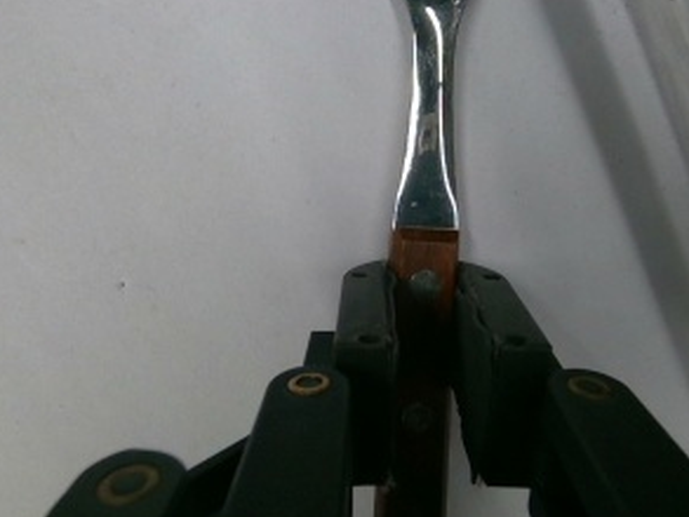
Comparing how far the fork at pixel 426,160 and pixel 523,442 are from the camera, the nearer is pixel 523,442.
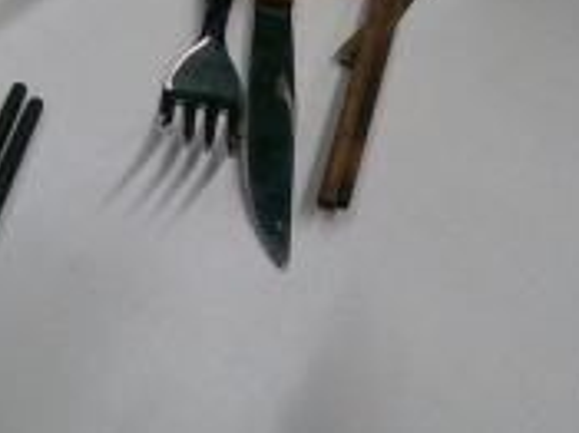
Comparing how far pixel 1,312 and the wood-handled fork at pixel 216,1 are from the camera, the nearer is pixel 1,312.
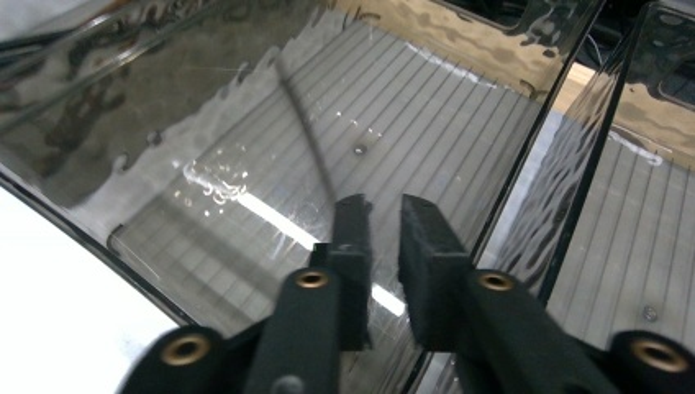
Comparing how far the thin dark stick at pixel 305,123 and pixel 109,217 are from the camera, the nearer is pixel 109,217.
